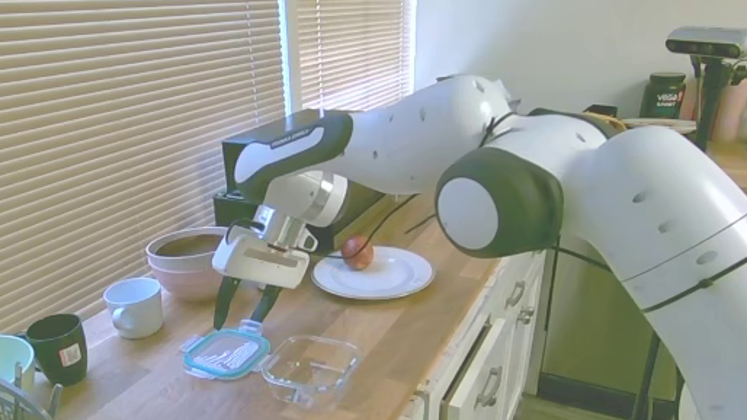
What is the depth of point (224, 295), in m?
0.968
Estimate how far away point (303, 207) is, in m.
0.851
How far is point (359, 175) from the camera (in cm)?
70.2
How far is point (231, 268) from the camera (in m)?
0.929
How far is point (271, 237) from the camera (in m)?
0.947
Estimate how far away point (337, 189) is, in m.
0.861
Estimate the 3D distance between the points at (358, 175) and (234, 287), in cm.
34.2
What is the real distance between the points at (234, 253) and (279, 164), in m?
0.205
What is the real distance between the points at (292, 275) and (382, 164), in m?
0.406
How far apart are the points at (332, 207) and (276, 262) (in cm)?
17.9
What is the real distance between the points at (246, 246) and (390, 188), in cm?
30.8
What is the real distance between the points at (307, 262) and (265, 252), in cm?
10.5
